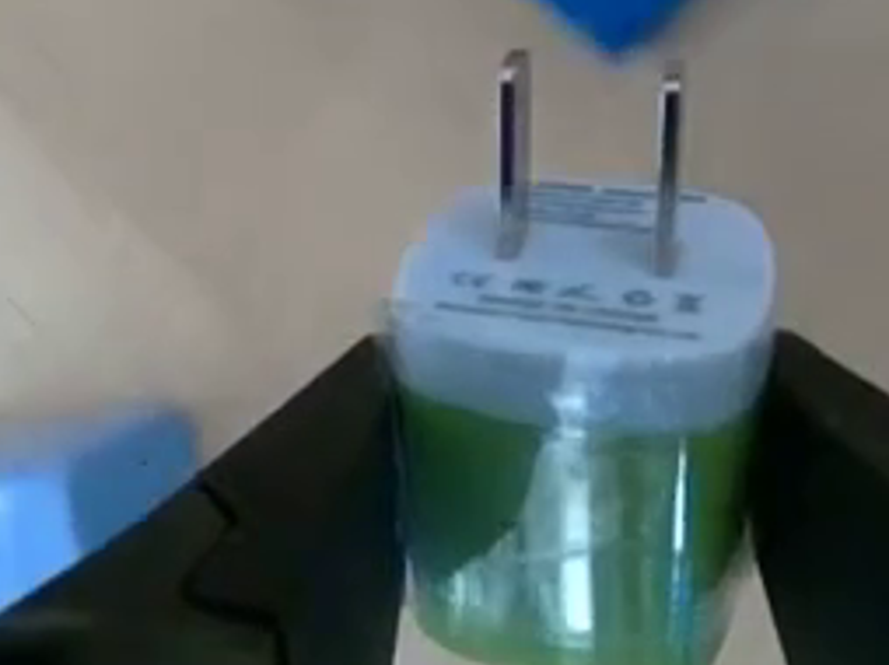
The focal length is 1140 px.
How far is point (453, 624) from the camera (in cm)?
9.6
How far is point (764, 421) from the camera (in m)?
0.094
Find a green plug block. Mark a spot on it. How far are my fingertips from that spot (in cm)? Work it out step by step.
Where the fingertips would meet: at (588, 386), depth ≈ 10.9 cm
Green plug block: at (582, 439), depth ≈ 8.6 cm
Ahead = object depth - fingertip depth = 8.6 - 10.9 = -2.3 cm
Right of the fingertips ≈ -0.3 cm
Down from the fingertips ≈ 0.0 cm
Total distance = sqrt(ahead^2 + right^2 + down^2) = sqrt((-2.3)^2 + (-0.3)^2 + 0.0^2) = 2.3 cm
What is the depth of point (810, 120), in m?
0.137
